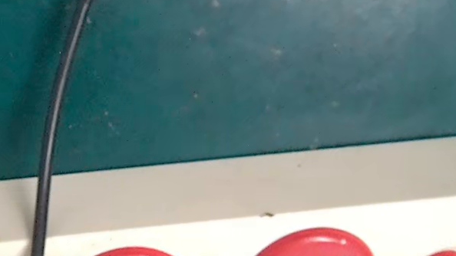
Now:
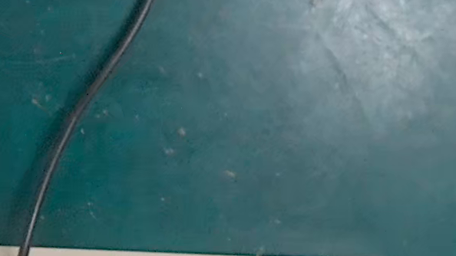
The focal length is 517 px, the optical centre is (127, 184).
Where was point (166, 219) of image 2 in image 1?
[202, 120]
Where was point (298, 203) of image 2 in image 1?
[359, 78]
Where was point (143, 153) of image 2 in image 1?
[168, 39]
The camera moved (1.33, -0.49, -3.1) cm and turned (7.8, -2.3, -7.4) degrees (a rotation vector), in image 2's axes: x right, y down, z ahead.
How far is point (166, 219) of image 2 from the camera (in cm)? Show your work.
Match in image 1: (202, 120)
Lens distortion: small
Without the rotation = (202, 120) rotated by (-7.8, 2.3, 7.4) degrees = (226, 202)
Shift in x = 226 - 166 = 60 px
Pixels from centre = 226 - 127 = 99 px
Depth = (focal length * move right - pixels from centre * move ahead) / shift = (517 * 1.33 - 99 * (-3.1)) / 60 = (687.61 - (-306.9)) / 60 = 994.51 / 60 = 16.6 cm
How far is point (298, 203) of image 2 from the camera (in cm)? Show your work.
Match in image 1: (359, 78)
Lens distortion: small, but non-square pixels can throw off triangulation
Estimated depth ≈ 16.6 cm
